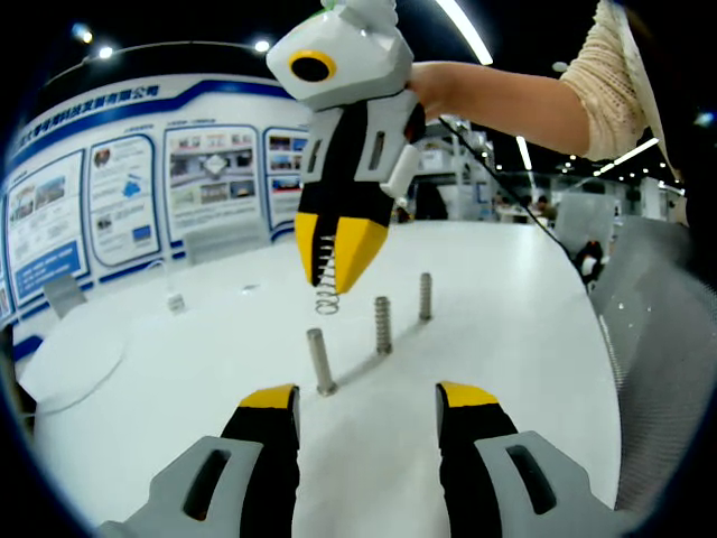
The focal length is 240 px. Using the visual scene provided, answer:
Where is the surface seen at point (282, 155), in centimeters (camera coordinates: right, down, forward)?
(-81.5, -121.8, 210.7)

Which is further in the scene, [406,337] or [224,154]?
[224,154]

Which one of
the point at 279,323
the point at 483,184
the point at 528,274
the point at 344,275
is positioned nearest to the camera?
the point at 344,275

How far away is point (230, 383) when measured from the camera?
18.3 centimetres

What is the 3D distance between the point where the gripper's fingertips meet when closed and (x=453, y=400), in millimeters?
46

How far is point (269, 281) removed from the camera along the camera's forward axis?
49.6cm

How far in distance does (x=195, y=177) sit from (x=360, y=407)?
7.133ft

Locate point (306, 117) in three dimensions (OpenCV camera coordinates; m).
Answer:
(-0.633, -1.766, 2.188)

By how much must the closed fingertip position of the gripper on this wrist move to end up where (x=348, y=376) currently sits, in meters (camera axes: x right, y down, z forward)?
(-0.016, 0.031, 0.082)

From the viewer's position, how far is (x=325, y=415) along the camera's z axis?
6.04 inches

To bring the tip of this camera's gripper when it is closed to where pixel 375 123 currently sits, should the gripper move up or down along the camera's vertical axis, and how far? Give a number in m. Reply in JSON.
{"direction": "up", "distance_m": 0.149}

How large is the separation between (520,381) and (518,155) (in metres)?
4.871

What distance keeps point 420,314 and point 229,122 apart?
2.362m

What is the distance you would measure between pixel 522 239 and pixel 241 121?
2396mm

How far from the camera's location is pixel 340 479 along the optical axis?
0.330 feet

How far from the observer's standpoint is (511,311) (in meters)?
0.277

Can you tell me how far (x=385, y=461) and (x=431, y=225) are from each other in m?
1.322

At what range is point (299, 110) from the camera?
6.910ft

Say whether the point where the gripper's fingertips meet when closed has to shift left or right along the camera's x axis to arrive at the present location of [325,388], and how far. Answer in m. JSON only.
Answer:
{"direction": "left", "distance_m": 0.033}

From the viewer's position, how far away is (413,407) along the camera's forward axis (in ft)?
0.508

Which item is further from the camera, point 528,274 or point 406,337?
point 528,274

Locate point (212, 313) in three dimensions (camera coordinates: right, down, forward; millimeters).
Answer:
(-256, 65, 343)

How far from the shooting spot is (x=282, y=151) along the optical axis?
2.095 m

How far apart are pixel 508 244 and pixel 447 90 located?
28.03 inches

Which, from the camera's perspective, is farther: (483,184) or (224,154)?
(483,184)

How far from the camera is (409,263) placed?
0.547m

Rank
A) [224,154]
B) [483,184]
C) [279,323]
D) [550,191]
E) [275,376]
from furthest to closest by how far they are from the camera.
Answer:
[550,191] > [483,184] > [224,154] > [279,323] > [275,376]
